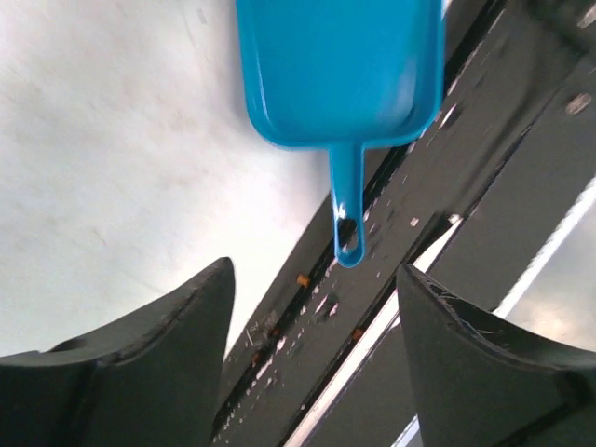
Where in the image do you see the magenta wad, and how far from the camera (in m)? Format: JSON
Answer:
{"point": null, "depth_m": null}
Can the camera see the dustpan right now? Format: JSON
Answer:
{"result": true}
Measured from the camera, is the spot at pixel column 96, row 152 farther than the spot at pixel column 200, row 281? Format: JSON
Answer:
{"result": true}
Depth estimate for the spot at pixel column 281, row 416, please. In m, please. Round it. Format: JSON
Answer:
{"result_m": 0.30}
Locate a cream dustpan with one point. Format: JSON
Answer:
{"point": null}
